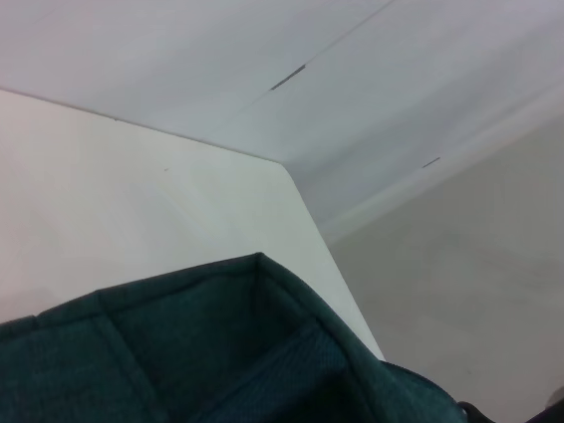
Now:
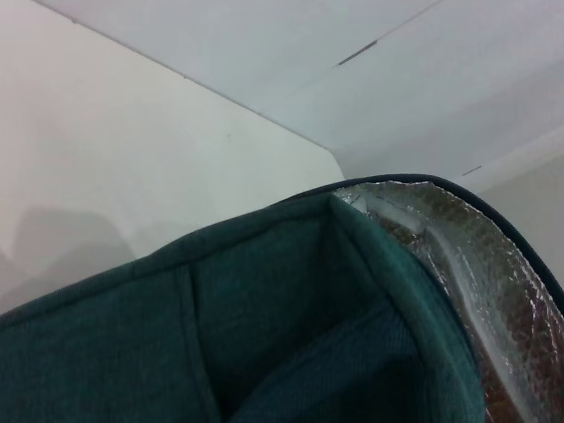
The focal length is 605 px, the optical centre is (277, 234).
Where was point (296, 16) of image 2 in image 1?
[214, 55]
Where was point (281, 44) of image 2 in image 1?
[205, 80]
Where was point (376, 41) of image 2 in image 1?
[304, 65]
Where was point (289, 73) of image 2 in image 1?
[220, 103]
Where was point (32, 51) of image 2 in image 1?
out of view
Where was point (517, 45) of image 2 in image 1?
[445, 52]
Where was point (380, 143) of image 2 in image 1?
[329, 151]
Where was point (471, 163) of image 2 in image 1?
[427, 157]
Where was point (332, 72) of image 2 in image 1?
[263, 97]
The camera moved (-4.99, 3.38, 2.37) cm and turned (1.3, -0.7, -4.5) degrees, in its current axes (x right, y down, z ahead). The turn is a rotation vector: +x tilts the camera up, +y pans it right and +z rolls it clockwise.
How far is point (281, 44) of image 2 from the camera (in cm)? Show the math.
Same point in image 1: (205, 80)
Lens distortion: small
Corrected for the turn = (205, 80) rotated by (-1.3, 0.7, 4.5) degrees = (225, 90)
Shift in x = 225 − 281 = -56 px
Pixels from centre = 225 − 277 = -52 px
Depth = (focal length × move right − pixels from centre × move ahead) / shift = (605 × (-4.99) − (-52) × 2.37) / (-56) = (-3018.95 − (-123.24)) / (-56) = -2895.71 / (-56) = 51.7 cm
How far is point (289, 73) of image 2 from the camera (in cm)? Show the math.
Same point in image 1: (220, 103)
Lens distortion: small
Corrected for the turn = (220, 103) rotated by (-1.3, 0.7, 4.5) degrees = (238, 114)
Shift in x = 238 − 289 = -51 px
Pixels from centre = 238 − 277 = -39 px
Depth = (focal length × move right − pixels from centre × move ahead) / shift = (605 × (-4.99) − (-39) × 2.37) / (-51) = (-3018.95 − (-92.43)) / (-51) = -2926.52 / (-51) = 57.4 cm
